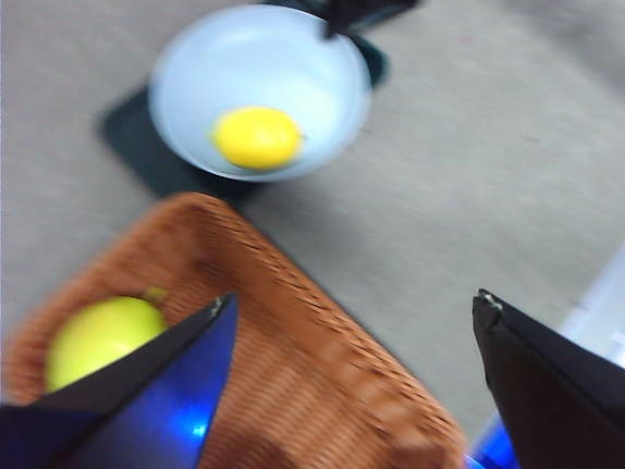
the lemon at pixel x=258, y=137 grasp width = 0.055 metres
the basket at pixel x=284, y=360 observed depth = 0.406 metres
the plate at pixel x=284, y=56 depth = 0.535 metres
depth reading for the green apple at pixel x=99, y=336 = 0.339 metres
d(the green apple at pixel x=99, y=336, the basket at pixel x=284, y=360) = 0.139 metres
